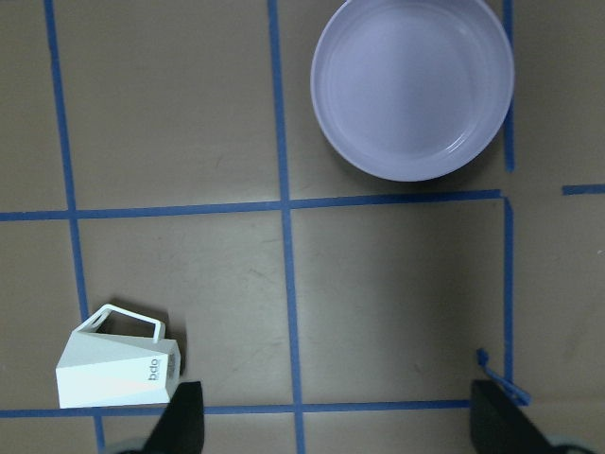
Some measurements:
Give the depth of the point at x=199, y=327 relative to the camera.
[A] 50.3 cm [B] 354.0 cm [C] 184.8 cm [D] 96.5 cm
[A] 50.3 cm

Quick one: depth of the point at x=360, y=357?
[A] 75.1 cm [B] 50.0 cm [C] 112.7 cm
[B] 50.0 cm

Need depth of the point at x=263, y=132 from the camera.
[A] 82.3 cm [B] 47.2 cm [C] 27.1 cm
[B] 47.2 cm

